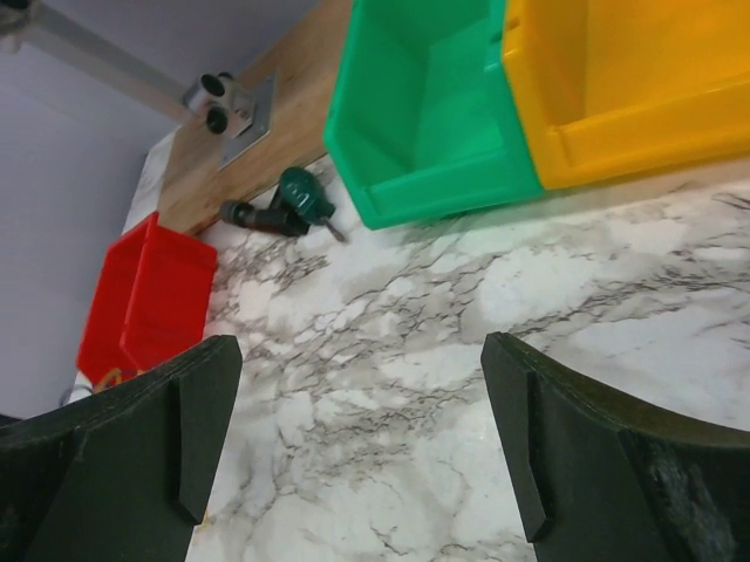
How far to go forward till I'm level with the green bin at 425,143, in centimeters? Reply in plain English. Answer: In the gripper's forward direction, the gap from the tips to the green bin at 425,143 measures 21.1 cm.
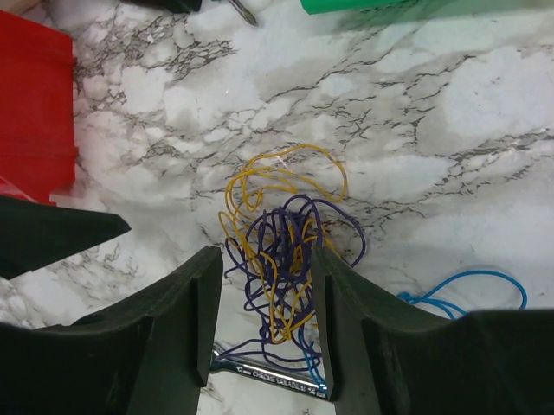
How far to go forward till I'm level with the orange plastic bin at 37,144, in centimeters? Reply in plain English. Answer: In the gripper's forward direction, the gap from the tips to the orange plastic bin at 37,144 measures 16.4 cm.
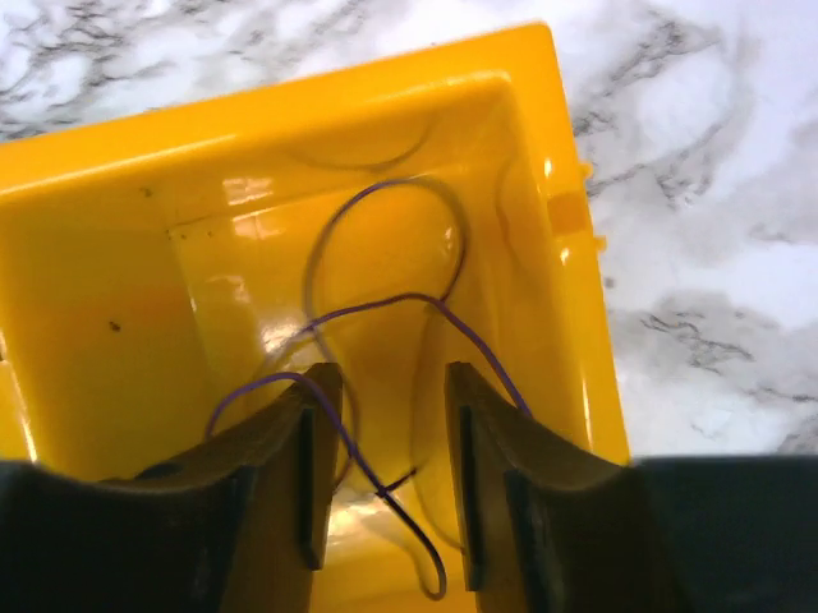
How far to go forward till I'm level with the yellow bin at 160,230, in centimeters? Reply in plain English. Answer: In the gripper's forward direction, the gap from the tips to the yellow bin at 160,230 measures 3.0 cm.
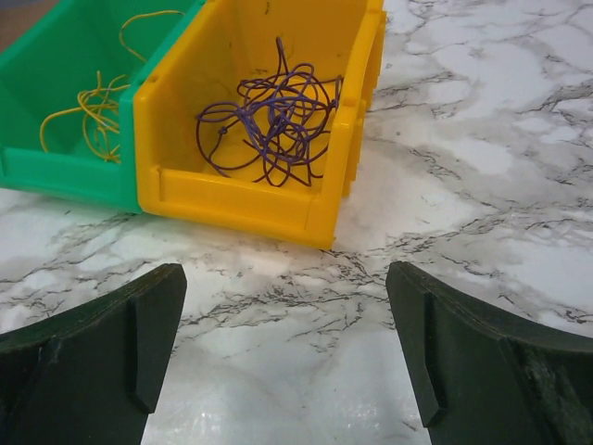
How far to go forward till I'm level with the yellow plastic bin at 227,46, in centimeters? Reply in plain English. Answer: In the gripper's forward direction, the gap from the tips to the yellow plastic bin at 227,46 measures 19.6 cm.
